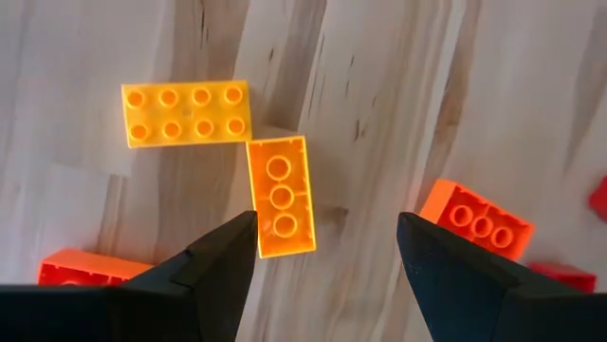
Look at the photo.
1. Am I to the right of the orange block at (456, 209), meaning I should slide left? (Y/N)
N
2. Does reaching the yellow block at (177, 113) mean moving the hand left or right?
left
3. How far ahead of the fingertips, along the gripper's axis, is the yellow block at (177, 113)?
0.06 meters
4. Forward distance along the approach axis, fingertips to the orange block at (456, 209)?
0.07 meters
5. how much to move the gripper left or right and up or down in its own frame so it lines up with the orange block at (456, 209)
0.08 meters to the right, then 0.03 meters down
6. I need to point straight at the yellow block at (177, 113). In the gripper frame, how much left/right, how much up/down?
0.08 meters to the left, then 0.03 meters up
